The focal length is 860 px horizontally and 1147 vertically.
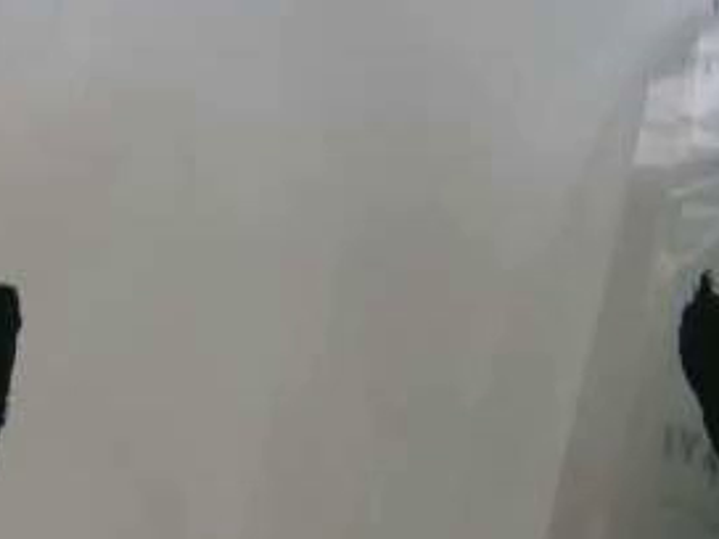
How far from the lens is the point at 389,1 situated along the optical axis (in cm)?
47.0

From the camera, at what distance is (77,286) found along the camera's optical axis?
0.519 meters

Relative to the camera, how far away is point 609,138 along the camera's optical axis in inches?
18.75

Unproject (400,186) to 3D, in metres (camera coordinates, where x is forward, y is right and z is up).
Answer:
(0.490, 0.022, 0.035)

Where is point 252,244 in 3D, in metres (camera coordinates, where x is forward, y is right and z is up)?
(0.504, -0.063, 0.011)

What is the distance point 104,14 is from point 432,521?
0.298m

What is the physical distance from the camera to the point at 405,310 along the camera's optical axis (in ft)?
1.658

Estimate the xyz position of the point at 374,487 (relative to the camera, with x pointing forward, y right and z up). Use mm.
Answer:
(531, 8, -101)

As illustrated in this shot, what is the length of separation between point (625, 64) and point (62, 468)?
1.264ft

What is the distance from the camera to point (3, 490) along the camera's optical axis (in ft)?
1.816

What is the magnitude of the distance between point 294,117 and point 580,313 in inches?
7.08

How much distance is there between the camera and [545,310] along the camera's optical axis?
499 millimetres

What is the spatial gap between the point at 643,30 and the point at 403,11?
123 millimetres

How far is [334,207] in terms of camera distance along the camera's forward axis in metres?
0.495

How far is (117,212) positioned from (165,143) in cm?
4.5

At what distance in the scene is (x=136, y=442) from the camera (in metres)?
0.538

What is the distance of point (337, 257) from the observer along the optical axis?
1.646 ft

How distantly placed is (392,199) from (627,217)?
0.411ft
